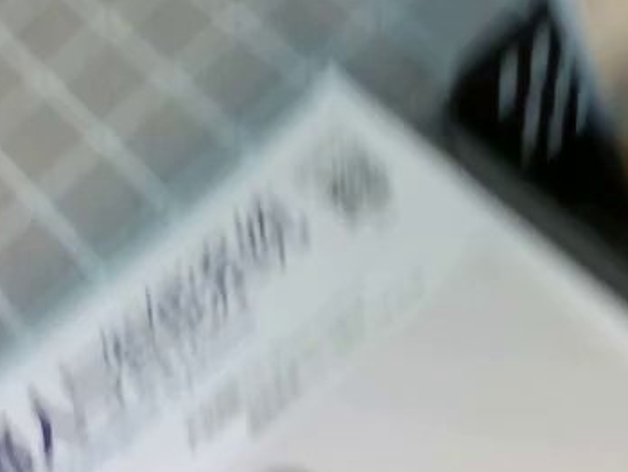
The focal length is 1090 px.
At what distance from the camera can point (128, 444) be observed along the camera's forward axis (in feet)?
1.15

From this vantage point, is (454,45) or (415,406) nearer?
(415,406)

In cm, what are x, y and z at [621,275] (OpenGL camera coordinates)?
(7.9, -1.0, -28.0)

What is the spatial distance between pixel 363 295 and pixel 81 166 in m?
0.16

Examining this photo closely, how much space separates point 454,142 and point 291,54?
13.9cm

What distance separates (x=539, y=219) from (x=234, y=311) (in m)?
0.11

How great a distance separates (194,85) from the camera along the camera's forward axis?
17.63 inches

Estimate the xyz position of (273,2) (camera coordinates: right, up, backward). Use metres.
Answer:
(-0.017, 0.096, -0.452)

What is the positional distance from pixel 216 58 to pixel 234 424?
0.17m

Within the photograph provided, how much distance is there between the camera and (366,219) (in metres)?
0.35

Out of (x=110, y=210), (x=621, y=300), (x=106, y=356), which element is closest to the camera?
(x=621, y=300)

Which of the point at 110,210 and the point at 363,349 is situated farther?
the point at 110,210

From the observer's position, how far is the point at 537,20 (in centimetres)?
30.7

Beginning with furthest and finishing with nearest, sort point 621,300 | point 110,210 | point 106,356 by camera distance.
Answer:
point 110,210, point 106,356, point 621,300

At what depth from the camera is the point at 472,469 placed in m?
0.31

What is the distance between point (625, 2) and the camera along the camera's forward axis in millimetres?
292

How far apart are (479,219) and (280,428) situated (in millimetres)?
89

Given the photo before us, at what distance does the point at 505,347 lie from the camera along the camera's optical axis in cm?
31.9

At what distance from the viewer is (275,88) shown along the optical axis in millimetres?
433

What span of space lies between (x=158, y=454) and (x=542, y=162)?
153mm

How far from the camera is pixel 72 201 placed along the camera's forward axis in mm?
443

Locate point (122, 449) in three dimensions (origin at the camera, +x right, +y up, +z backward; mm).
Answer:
(-62, -69, -349)
